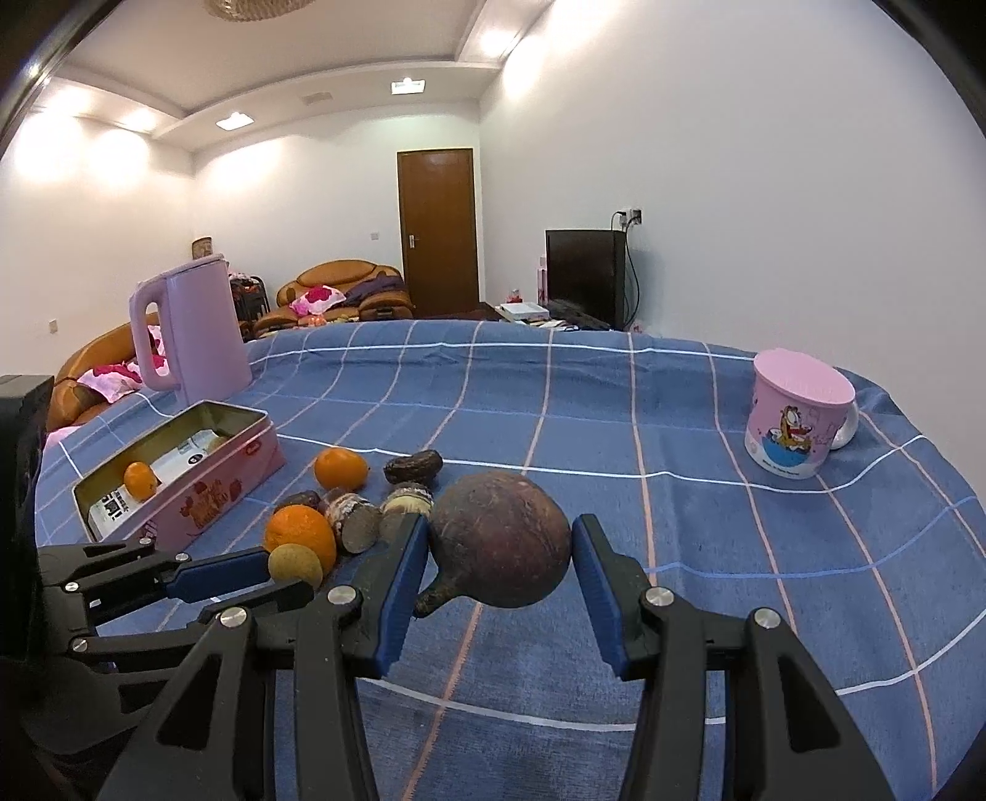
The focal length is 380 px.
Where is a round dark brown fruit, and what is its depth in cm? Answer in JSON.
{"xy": [501, 538], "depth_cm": 10.3}
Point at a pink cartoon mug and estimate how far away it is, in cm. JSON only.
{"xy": [806, 413], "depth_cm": 21.9}
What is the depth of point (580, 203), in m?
1.85
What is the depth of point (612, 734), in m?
0.11
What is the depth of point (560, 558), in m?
0.11
